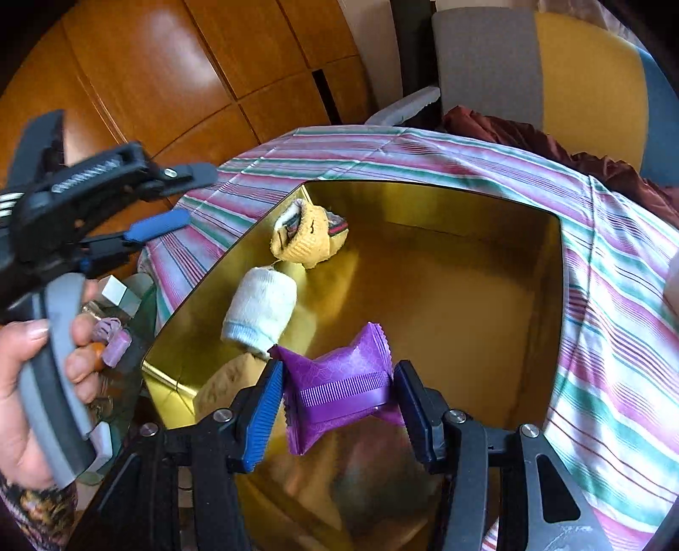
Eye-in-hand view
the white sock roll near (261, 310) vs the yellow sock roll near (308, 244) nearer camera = white sock roll
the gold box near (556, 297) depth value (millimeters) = 117
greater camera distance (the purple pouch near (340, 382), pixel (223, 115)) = pixel (223, 115)
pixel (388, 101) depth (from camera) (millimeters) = 1044
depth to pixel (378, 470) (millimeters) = 135
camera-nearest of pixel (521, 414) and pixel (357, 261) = pixel (521, 414)
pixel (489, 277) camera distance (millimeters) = 189
